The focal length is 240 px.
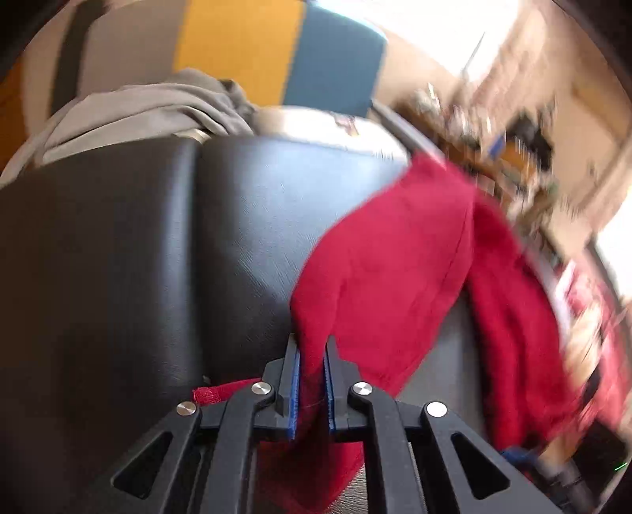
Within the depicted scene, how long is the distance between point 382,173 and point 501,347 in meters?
0.315

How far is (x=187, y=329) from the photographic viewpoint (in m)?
0.142

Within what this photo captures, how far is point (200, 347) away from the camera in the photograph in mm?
138

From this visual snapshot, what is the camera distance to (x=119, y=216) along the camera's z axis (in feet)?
0.564

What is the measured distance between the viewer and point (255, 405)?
0.067 meters

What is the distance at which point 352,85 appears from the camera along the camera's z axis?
2.349 feet

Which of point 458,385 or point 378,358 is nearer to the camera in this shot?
point 378,358

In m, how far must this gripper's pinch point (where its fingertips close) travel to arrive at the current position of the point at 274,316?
0.043

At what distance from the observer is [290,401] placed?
7.2cm

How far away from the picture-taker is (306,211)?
24.5 centimetres

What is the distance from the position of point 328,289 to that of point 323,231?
0.105 meters

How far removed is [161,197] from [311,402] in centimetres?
22.2

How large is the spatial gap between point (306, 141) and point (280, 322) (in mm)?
313

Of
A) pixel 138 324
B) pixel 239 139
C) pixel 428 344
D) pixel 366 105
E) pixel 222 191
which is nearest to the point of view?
pixel 138 324

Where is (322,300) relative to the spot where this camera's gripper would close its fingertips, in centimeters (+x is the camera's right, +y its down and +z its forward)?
(0.7, -2.0, 0.4)

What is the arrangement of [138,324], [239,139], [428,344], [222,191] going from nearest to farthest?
1. [138,324]
2. [428,344]
3. [222,191]
4. [239,139]

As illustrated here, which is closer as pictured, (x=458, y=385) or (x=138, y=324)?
(x=138, y=324)

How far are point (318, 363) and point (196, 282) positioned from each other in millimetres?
109

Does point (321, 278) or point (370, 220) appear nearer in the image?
point (321, 278)

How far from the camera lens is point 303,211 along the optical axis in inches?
9.58

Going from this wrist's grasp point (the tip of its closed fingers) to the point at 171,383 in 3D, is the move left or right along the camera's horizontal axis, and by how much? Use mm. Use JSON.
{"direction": "left", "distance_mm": 83}

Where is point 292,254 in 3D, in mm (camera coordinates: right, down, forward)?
(-15, -17, 204)

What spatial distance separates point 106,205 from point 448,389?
1.217 feet

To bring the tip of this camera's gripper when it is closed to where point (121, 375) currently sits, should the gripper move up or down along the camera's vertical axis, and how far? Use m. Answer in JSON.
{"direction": "down", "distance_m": 0.028}

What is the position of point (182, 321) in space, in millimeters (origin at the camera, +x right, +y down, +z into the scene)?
(-85, 31, 144)

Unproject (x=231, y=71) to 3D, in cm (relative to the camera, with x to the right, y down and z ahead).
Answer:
(-25.2, -64.8, 54.4)

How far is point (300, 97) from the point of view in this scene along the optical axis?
27.43 inches
